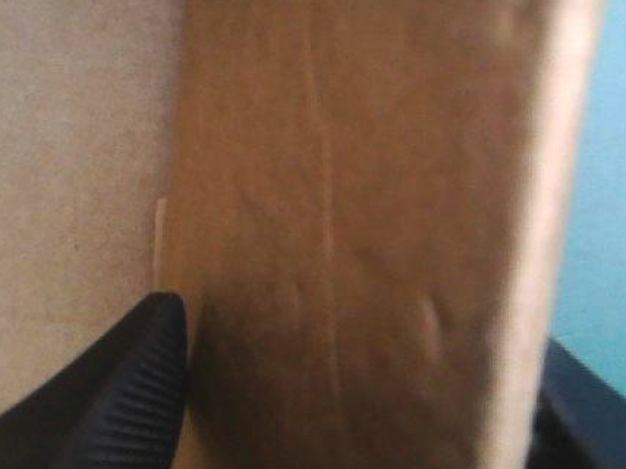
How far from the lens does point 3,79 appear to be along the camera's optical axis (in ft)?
0.48

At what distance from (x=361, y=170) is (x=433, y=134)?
1.3 cm

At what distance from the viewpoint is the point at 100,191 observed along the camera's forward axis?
15.3 cm

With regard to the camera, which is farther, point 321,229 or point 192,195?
point 192,195

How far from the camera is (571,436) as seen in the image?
0.08 m

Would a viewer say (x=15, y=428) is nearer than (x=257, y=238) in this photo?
Yes

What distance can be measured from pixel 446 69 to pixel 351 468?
49mm

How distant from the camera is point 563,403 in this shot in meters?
0.09

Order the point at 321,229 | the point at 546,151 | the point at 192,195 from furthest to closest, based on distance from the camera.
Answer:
the point at 192,195, the point at 321,229, the point at 546,151

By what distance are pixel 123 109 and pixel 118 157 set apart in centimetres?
1.0

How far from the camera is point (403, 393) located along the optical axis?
83mm

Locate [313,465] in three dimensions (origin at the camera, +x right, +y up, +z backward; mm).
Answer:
(0, -30, -98)

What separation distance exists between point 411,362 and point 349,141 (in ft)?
0.09

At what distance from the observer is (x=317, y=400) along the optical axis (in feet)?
0.32

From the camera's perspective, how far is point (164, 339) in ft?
0.35

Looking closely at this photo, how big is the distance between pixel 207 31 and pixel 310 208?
1.94 inches

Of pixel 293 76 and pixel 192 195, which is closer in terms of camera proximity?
pixel 293 76

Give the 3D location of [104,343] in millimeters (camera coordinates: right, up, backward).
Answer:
(-28, -15, -101)

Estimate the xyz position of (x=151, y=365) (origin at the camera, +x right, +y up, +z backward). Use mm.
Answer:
(-22, -18, -102)

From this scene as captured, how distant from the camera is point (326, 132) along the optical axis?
0.09 m

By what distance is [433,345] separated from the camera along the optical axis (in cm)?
8.0

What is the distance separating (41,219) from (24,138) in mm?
17

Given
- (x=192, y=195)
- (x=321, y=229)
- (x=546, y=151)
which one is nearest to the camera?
(x=546, y=151)
